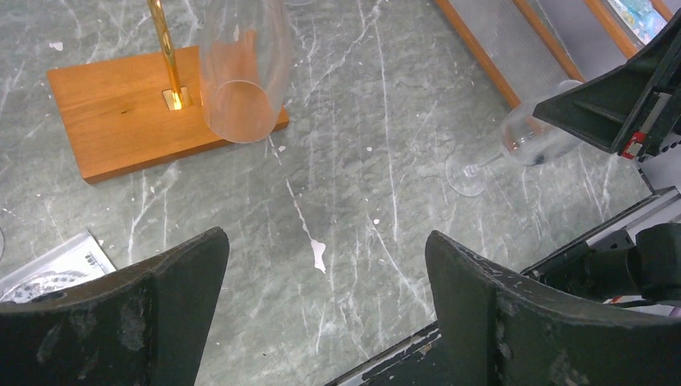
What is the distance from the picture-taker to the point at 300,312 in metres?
0.36

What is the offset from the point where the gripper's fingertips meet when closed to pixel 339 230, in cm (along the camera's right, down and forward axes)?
(0.6, 2.3, 25.0)

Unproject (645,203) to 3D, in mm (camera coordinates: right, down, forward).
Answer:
(518, 14, 580)

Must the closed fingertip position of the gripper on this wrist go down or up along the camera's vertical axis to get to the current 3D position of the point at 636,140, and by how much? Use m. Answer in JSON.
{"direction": "up", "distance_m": 0.057}

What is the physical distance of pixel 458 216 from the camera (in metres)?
0.46

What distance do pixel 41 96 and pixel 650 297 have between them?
0.69m

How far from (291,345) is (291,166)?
194mm

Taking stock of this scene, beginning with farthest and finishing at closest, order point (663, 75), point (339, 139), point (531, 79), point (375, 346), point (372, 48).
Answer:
point (531, 79), point (372, 48), point (339, 139), point (375, 346), point (663, 75)

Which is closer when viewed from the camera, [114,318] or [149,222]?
[114,318]

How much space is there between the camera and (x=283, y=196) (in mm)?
391

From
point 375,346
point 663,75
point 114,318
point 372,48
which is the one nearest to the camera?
point 114,318

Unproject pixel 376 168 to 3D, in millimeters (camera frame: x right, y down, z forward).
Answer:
(46, -34, 439)

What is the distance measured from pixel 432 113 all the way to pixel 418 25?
15.7 cm

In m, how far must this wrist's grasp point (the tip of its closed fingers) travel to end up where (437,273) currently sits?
0.05

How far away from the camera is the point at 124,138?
0.34 metres

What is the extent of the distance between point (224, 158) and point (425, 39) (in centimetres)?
36.2

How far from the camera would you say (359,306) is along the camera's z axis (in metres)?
0.38

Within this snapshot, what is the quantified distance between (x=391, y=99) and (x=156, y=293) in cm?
43.7

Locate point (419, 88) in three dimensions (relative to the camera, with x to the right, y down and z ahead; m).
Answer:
(0.116, -0.154, 0.502)

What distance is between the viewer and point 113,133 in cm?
33.8

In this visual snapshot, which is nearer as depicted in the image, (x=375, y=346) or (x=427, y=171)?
(x=375, y=346)

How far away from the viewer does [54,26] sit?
370 mm

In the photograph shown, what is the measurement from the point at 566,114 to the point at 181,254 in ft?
1.05

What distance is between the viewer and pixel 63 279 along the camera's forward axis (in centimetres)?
30.4

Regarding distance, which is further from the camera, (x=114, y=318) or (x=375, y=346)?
(x=375, y=346)

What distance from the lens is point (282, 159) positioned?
404 mm

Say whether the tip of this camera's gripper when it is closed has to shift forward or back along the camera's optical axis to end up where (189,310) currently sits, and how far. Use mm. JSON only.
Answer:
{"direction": "back", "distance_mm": 37}
